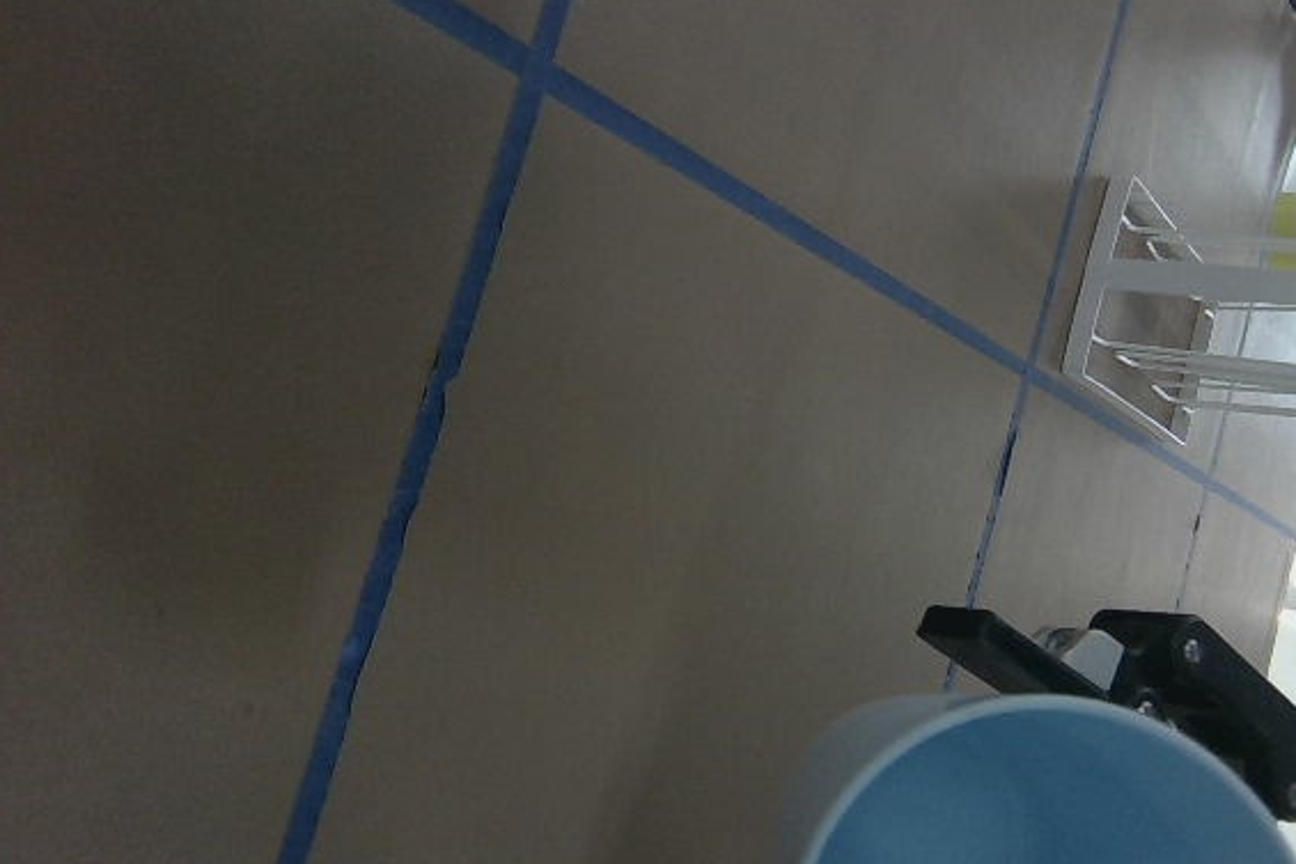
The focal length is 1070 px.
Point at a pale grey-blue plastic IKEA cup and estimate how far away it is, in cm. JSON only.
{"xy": [1012, 807], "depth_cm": 23.9}
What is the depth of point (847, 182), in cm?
46.2
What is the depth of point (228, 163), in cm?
26.6
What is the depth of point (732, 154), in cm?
40.4
